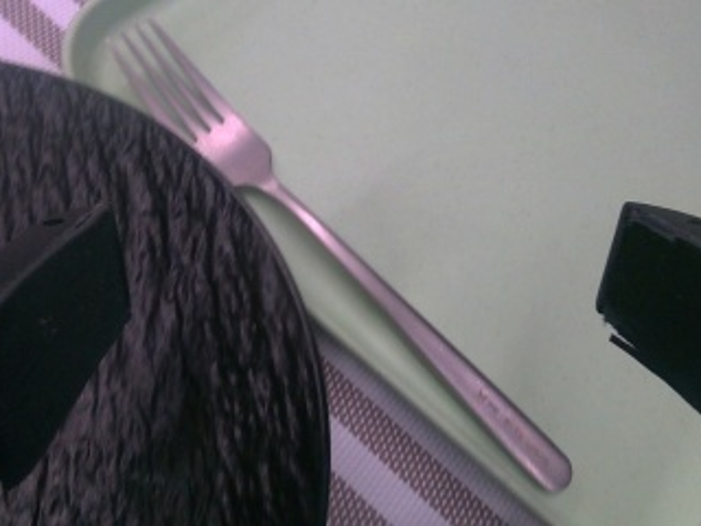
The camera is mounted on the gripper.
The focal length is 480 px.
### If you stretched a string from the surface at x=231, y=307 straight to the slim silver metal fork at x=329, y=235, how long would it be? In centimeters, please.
4.4

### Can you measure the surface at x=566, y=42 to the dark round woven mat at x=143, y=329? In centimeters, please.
20.4

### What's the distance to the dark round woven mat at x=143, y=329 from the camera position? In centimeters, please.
12.3

